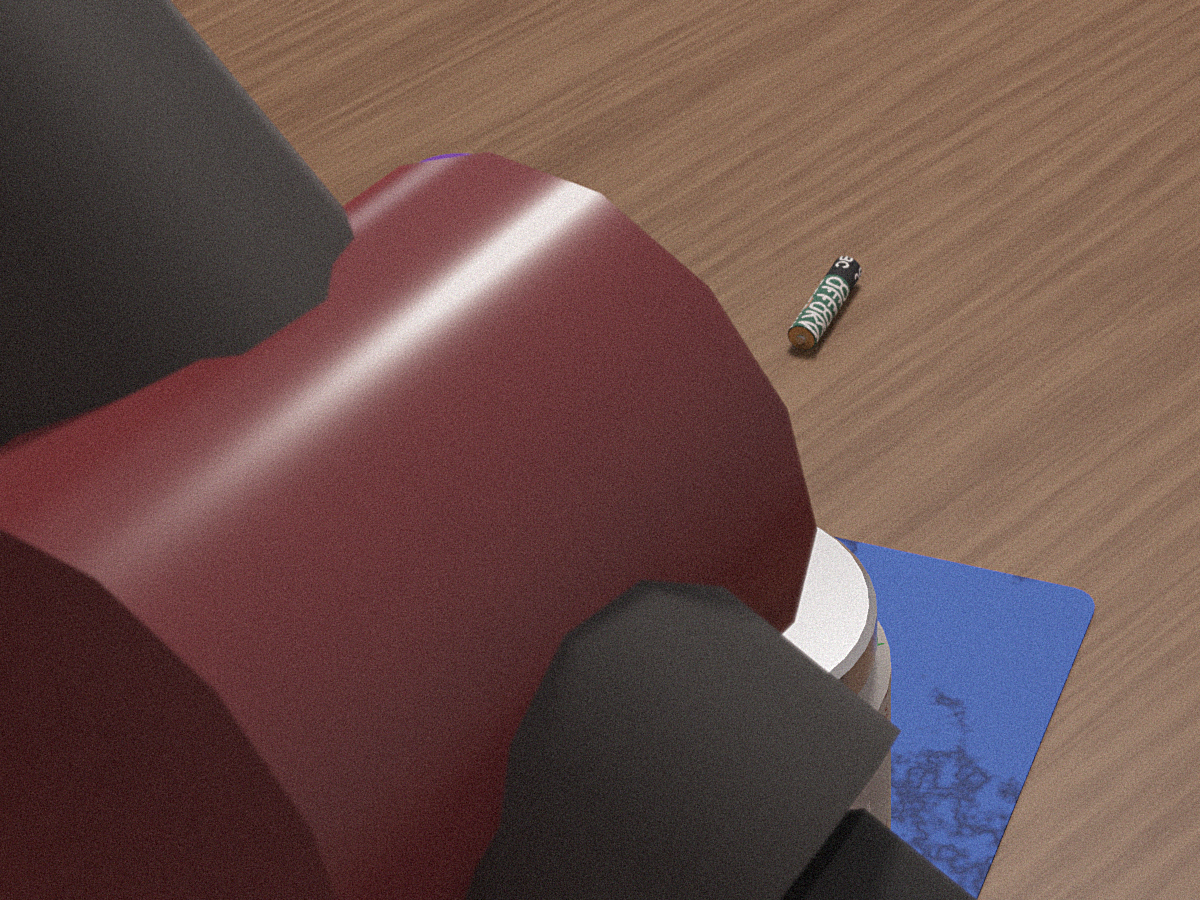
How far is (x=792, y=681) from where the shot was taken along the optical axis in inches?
15.72

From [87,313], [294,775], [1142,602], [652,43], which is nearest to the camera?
[294,775]

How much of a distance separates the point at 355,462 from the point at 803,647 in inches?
13.53

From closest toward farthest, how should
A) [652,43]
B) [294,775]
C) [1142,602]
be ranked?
[294,775] < [1142,602] < [652,43]

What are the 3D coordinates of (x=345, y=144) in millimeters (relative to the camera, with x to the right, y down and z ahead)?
(-97, -117, 1154)

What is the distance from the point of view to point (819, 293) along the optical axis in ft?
3.421

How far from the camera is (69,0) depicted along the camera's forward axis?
0.407m

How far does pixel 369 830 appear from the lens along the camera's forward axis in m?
0.365

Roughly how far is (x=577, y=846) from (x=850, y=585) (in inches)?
13.80

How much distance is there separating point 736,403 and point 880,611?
525 mm

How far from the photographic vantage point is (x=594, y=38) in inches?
47.40

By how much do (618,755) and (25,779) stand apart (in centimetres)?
8.0

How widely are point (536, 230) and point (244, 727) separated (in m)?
0.089

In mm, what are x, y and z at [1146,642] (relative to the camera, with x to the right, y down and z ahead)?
(165, 58, 911)

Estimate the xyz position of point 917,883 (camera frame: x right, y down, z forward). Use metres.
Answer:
(0.042, 0.057, 0.401)

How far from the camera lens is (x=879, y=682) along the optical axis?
28.55 inches

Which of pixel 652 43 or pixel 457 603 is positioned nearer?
pixel 457 603

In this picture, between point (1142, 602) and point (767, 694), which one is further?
point (1142, 602)

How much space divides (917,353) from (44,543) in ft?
2.265

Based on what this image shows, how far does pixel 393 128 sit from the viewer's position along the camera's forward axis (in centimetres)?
116.1

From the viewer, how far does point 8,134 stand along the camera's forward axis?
397 mm

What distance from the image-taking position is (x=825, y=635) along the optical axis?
712mm
